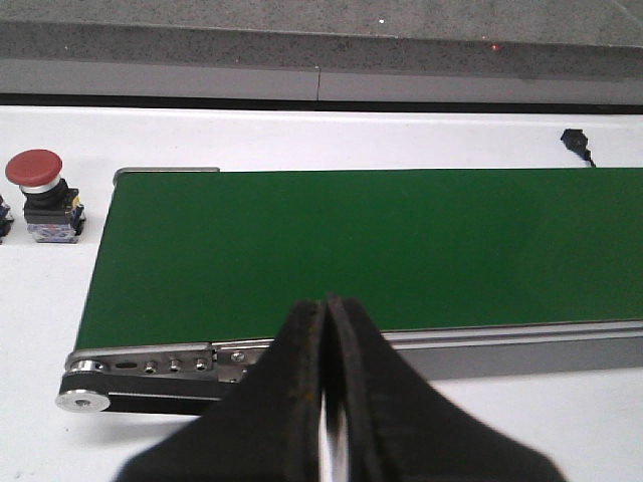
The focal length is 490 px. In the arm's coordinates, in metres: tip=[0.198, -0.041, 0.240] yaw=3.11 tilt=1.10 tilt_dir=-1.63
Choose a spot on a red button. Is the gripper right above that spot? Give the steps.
Red button: at (34, 168)
Spot straight below the gripper: below the picture
Offset right in the picture ~ -0.201 m
Offset up in the picture ~ 0.224 m
Picture right, in the arm's axes = (cos(yaw), sin(yaw)) = (cos(3.11), sin(3.11)) = (-1.000, 0.032)
Picture up, in the arm's axes = (-sin(yaw), cos(yaw)) = (-0.032, -1.000)
Move = offset right * picture right + offset up * picture up = -0.201 * (-1.000, 0.032) + 0.224 * (-0.032, -1.000) = (0.194, -0.230) m
Target = tip + move = (0.198, -0.041) + (0.194, -0.230) = (0.392, -0.271) m
Length of the move = sqrt(0.194**2 + (-0.230)**2) = 0.301 m
Lined up (within 0.02 m)? 0.301 >= 0.02, so no
